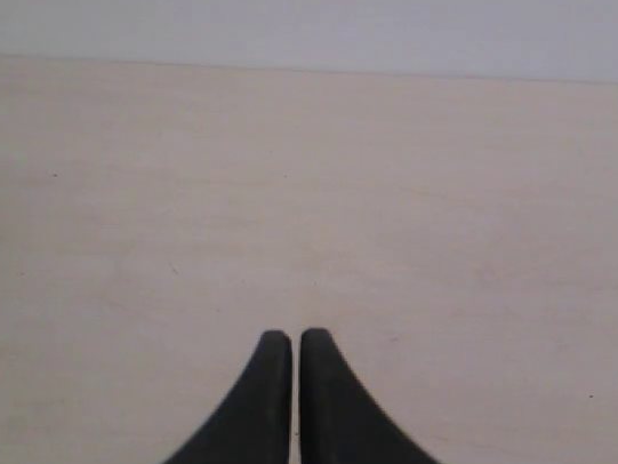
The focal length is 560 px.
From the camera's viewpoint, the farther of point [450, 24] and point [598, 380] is point [450, 24].
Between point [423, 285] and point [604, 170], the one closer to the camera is point [423, 285].
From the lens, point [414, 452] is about 7 cm away.
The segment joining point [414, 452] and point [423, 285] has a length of 32 cm.
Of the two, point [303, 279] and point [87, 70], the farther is point [87, 70].
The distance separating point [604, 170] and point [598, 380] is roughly 26 cm.
